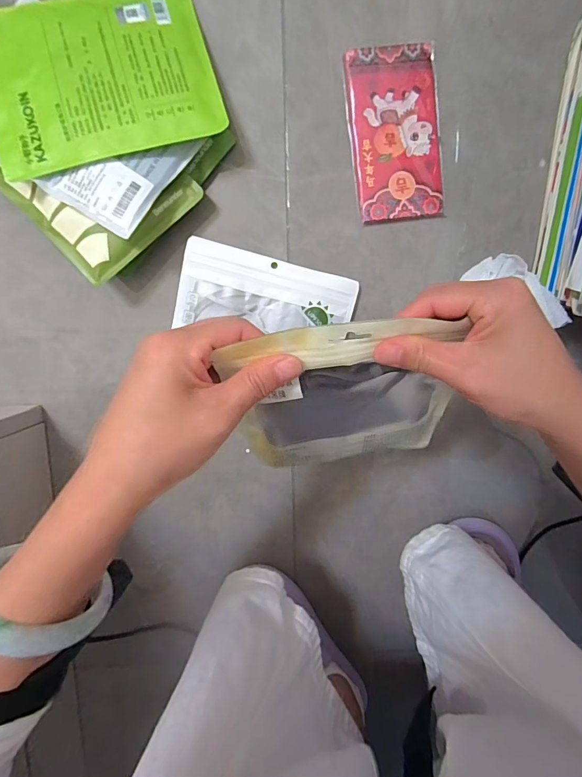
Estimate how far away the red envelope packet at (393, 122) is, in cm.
42.6
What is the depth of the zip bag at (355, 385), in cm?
27.9
